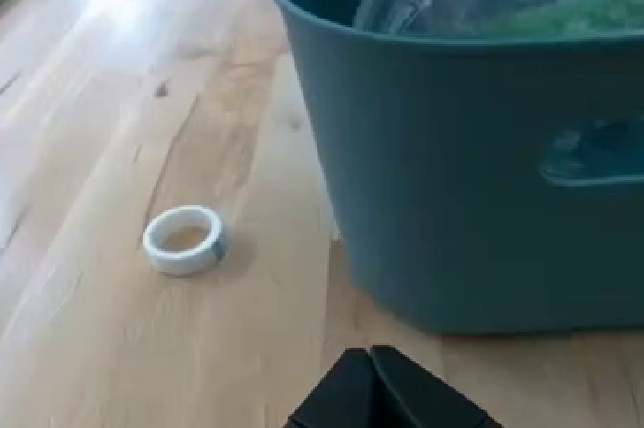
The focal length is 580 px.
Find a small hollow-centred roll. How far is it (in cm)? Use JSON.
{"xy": [184, 218], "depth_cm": 27.0}
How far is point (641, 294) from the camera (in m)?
0.192
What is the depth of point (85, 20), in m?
0.467
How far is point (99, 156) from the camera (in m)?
0.325
